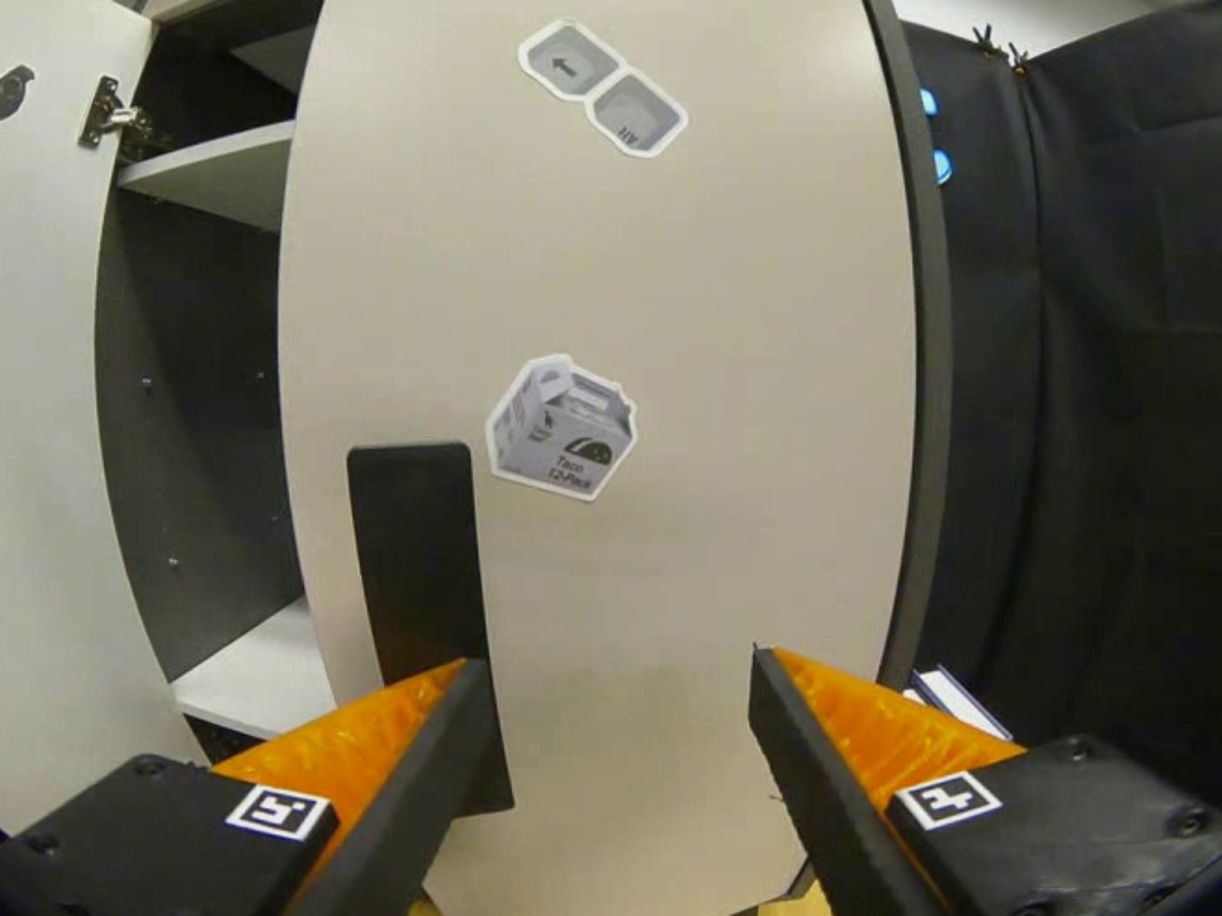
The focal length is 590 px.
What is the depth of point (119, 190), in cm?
28.3
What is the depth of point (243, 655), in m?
0.41
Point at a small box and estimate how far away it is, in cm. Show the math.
Position in the image: (562, 432)
Opposite edges: (503, 399), (619, 464)
Span in pixels = sqrt((619 - 503)^2 + (464 - 399)^2) = 133 px
Physical span: about 5.8 cm
Depth = focal length * physical span / span in pixels = 590 * 5.8 / 133 = 25.7 cm
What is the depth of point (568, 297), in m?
0.24
